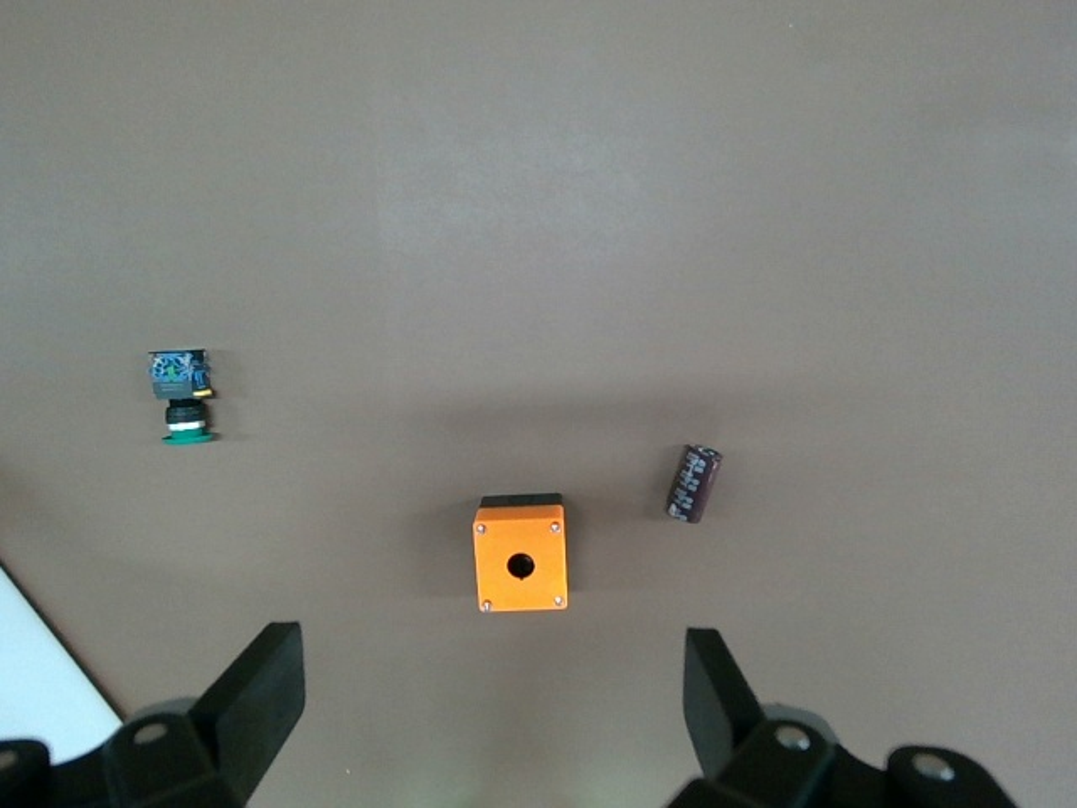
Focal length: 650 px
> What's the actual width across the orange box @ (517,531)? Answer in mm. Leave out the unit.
72
